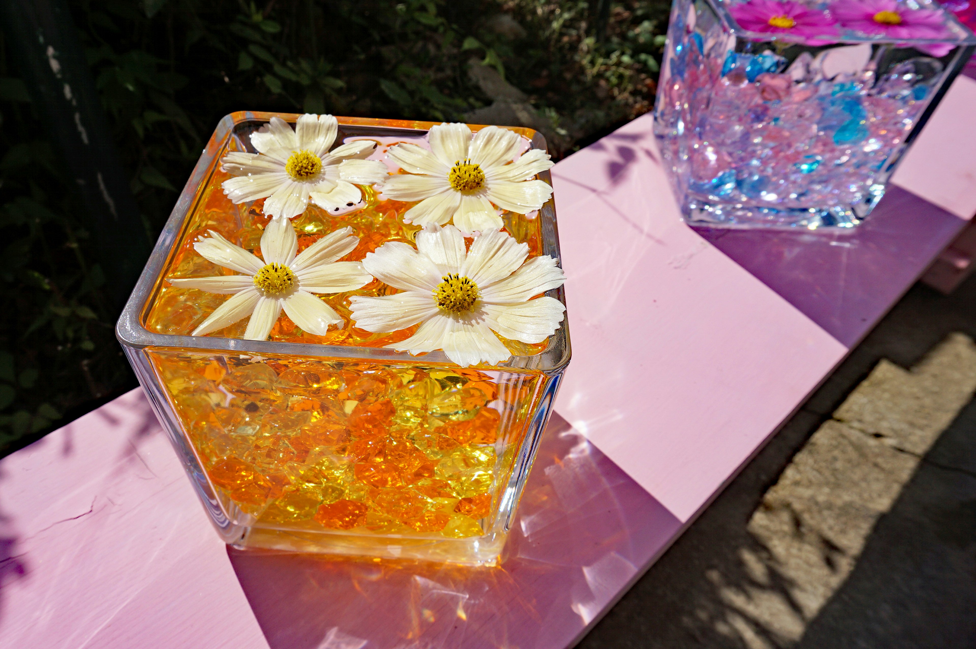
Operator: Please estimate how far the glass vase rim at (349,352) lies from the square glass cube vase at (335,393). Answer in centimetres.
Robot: 2.1 centimetres
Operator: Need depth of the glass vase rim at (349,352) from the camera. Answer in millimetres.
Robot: 244 millimetres
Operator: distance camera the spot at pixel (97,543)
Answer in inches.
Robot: 12.9 inches
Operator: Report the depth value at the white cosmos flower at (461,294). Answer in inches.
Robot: 10.1 inches
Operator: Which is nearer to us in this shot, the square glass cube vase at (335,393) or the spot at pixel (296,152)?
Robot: the square glass cube vase at (335,393)
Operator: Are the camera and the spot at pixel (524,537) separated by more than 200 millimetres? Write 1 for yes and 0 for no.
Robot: 1
